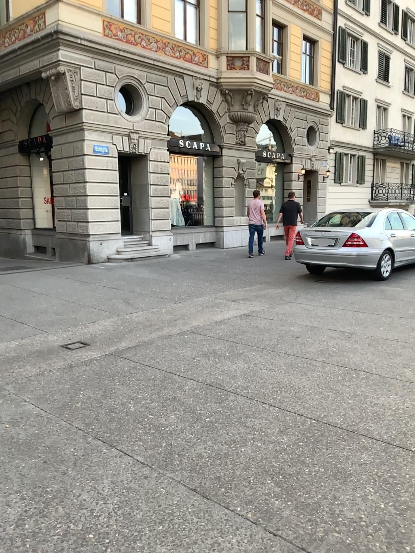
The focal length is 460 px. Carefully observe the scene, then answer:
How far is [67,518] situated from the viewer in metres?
2.22

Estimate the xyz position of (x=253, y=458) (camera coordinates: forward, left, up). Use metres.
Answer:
(2.69, -0.26, -1.07)

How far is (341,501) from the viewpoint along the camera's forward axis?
2291mm

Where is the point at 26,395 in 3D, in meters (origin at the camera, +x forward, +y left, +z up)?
(3.68, 1.46, -0.96)

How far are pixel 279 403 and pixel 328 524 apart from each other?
4.32 feet

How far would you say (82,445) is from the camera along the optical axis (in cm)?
289

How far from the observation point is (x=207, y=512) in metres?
2.23

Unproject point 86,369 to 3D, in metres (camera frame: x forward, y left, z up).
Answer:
(4.22, 1.12, -0.87)

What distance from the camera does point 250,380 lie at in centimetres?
392

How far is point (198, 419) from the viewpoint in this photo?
10.5 ft

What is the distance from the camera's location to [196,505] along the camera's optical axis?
2.28m

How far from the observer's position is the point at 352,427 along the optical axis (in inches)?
119

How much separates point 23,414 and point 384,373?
2915 mm

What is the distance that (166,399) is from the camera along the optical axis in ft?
11.6

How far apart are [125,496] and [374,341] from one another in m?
3.31
